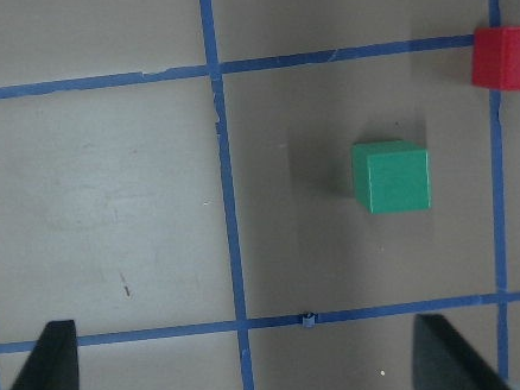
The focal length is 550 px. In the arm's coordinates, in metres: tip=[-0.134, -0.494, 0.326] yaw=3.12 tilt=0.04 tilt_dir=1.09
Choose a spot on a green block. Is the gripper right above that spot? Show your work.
Green block: pixel (391, 170)
Going straight down, the gripper lands at: (218, 143)
Offset right in the image ~ 0.136 m
Offset up in the image ~ -0.015 m
Image right, in the arm's axes = (cos(yaw), sin(yaw)) = (cos(3.12), sin(3.12)) = (-1.000, 0.022)
Image up, in the arm's axes = (-sin(yaw), cos(yaw)) = (-0.022, -1.000)
Move = offset right * image right + offset up * image up = 0.136 * (-1.000, 0.022) + (-0.015) * (-0.022, -1.000) = (-0.136, 0.018) m
New position = tip + move = (-0.134, -0.494) + (-0.136, 0.018) = (-0.270, -0.476) m
Distance to move = sqrt((-0.136)**2 + 0.018**2) = 0.137 m
Lined up (within 0.02 m)? 0.137 >= 0.02, so no
